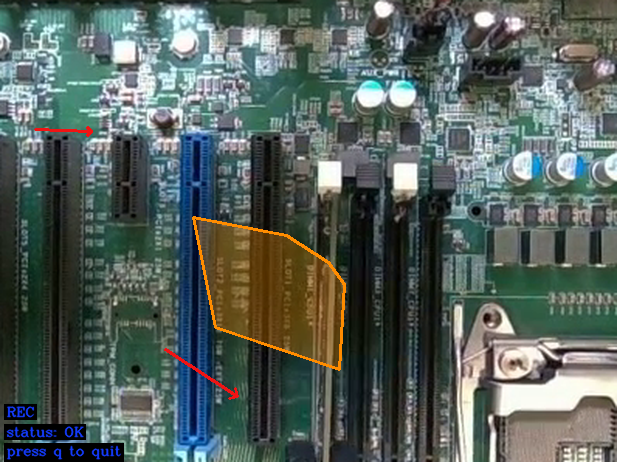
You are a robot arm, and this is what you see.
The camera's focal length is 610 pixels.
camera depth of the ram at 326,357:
7.1 inches.
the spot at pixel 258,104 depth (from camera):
7.4 inches.
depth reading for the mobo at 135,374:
7.1 inches.
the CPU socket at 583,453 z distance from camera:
7.1 inches.
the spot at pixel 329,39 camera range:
7.5 inches.
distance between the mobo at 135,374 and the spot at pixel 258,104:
3.5 inches.
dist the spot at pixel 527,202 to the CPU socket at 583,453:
3.0 inches.
